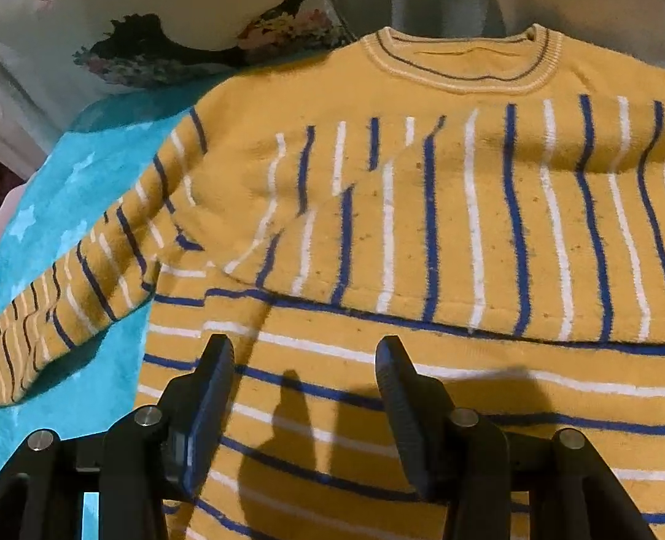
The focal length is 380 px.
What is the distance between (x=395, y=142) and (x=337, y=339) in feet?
0.381

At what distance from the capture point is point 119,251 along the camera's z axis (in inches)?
8.99

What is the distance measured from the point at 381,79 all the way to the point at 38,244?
15.16 inches

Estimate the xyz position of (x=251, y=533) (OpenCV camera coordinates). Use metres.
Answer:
(-0.035, 0.126, 0.144)

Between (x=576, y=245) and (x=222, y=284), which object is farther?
(x=222, y=284)

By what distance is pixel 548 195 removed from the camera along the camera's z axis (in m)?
0.167

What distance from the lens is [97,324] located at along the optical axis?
0.228m

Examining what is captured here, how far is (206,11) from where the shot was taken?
226mm

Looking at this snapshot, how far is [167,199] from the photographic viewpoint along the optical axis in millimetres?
251

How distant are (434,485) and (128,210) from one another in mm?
250

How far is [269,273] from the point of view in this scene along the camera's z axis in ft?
0.643

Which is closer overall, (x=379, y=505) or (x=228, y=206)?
(x=379, y=505)

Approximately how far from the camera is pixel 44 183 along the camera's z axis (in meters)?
0.376

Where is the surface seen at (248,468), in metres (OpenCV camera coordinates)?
(-0.038, 0.096, 0.161)

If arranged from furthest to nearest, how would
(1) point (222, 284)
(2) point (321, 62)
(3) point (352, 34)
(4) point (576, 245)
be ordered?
1. (3) point (352, 34)
2. (2) point (321, 62)
3. (1) point (222, 284)
4. (4) point (576, 245)

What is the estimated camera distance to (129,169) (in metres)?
0.315

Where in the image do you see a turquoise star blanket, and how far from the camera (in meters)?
(88,190), 0.327 meters

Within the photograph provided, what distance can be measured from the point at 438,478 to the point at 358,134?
196mm

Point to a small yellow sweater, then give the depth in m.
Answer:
(432, 252), 0.175 m
